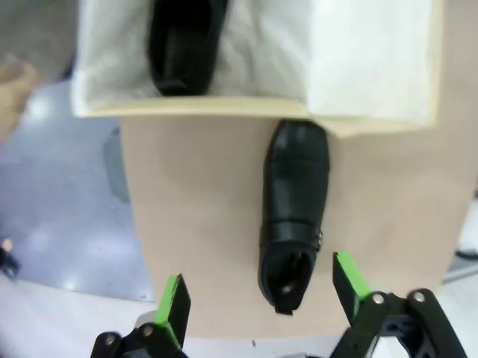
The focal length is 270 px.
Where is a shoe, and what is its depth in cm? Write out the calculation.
Pixel: (296, 165)
Endpoints: (263, 216), (321, 219)
Span in pixels = √((321 - 263)² + (219 - 216)²) = 58 px
Actual span ≈ 7.3 cm
Depth = focal length × actual span / span in pixels = 270 × 7.3 / 58 = 34.0 cm
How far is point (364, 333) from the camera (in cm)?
8.0
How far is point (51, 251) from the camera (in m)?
1.510
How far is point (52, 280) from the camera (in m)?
1.614
